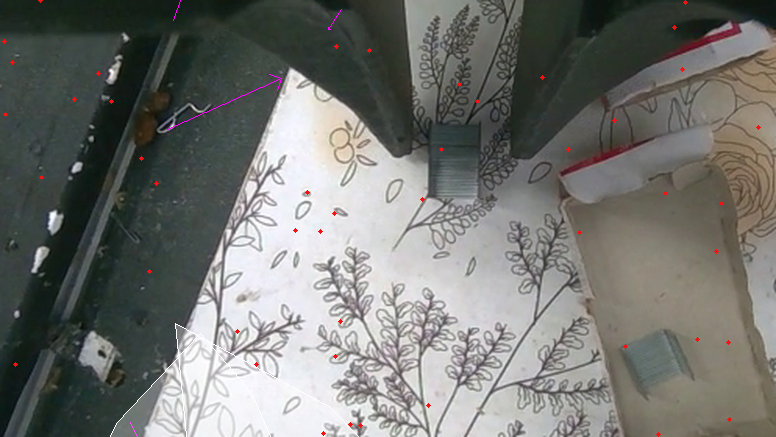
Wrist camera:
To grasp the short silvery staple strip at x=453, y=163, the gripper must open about 1.3 centimeters.
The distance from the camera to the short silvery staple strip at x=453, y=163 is 15.2 centimeters.
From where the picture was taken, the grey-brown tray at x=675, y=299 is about 15.2 centimeters away.
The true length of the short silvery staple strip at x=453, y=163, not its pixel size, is 1.9 centimeters.
